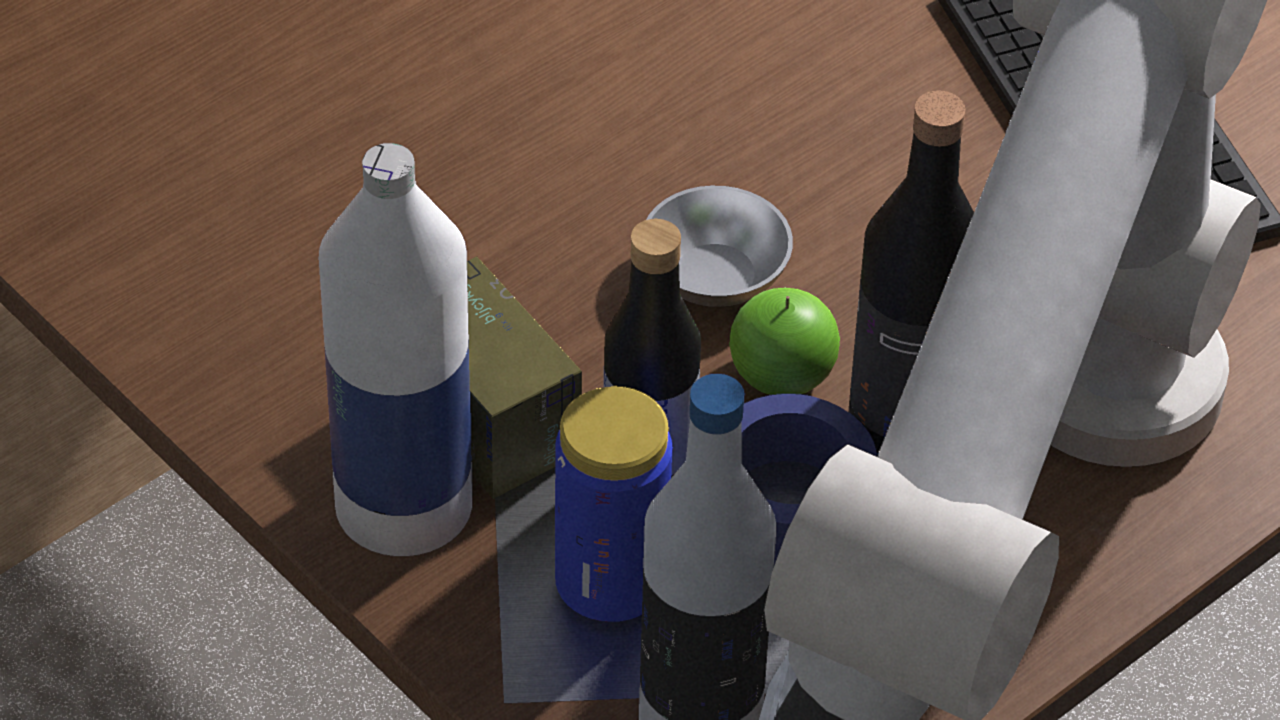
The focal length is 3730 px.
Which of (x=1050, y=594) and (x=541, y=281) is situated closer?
(x=1050, y=594)

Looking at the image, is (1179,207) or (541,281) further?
(541,281)

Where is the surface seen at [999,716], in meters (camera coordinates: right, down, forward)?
(0.221, 0.219, 2.294)

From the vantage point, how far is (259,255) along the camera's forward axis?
8.338 feet

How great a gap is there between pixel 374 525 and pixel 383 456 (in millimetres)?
71

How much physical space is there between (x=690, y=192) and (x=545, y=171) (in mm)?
119

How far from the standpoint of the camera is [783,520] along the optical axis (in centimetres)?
233.2

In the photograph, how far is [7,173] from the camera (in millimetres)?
2589

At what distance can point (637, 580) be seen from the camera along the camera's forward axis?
2.31 metres

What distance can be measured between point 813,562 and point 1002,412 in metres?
0.13

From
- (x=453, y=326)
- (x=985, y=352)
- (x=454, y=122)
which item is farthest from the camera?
(x=454, y=122)

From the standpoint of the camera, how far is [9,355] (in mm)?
3357

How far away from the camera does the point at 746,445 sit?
239.7 cm

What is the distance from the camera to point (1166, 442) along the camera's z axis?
241.4 centimetres

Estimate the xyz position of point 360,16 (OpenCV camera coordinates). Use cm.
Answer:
(-20.2, -24.9, 270.1)

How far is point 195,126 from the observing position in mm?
2623

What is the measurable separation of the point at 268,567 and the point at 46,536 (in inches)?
8.43
